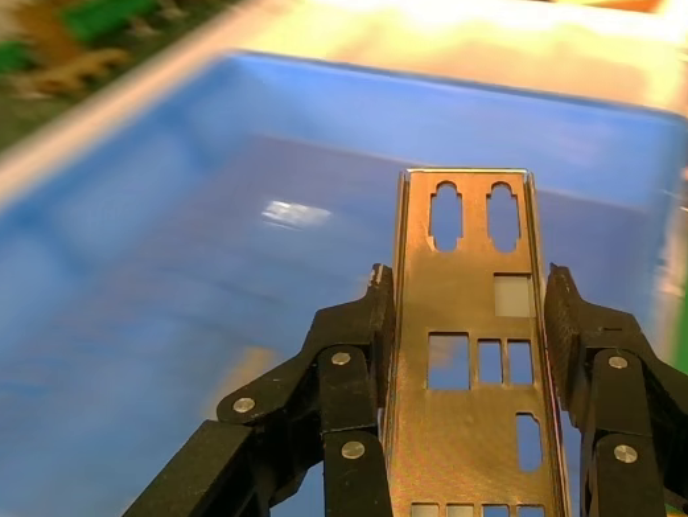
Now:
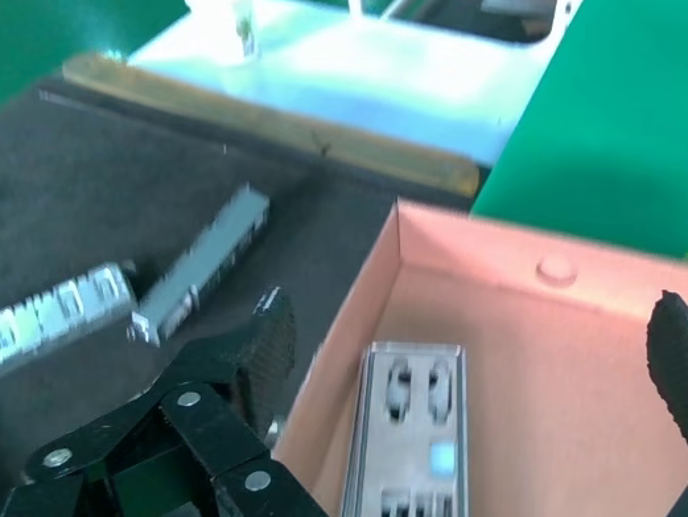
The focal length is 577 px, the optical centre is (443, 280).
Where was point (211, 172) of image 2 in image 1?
hidden
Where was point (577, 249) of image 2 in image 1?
out of view
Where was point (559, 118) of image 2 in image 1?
out of view
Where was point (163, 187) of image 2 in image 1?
hidden
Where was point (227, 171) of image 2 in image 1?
hidden
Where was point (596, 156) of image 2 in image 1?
out of view
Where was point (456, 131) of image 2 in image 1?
hidden
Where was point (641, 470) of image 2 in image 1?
out of view
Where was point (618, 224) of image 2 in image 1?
out of view
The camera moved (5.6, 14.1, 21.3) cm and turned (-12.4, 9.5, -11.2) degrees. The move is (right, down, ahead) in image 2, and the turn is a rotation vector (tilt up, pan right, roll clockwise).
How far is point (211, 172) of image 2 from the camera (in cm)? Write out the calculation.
In image 1: hidden, so can't triangulate
Depth ≈ 48.2 cm
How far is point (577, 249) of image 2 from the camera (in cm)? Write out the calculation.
In image 1: out of view, so can't triangulate
Depth ≈ 29.3 cm
